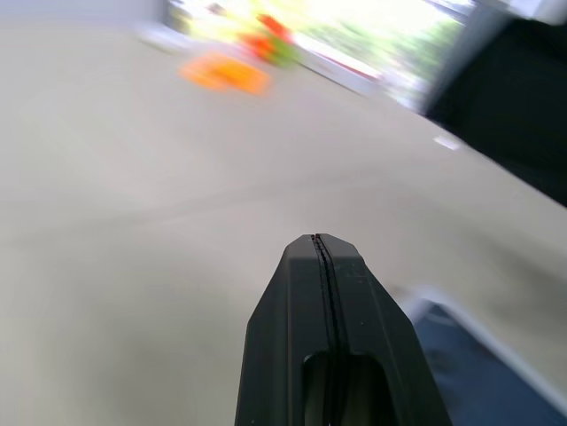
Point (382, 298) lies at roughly 6.9 cm from the camera.
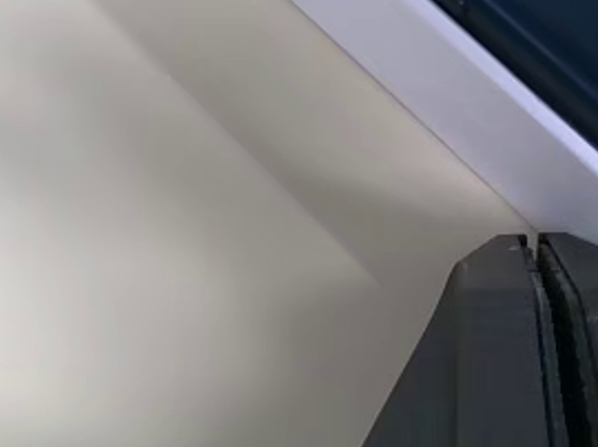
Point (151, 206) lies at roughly 10.5 cm from the camera.
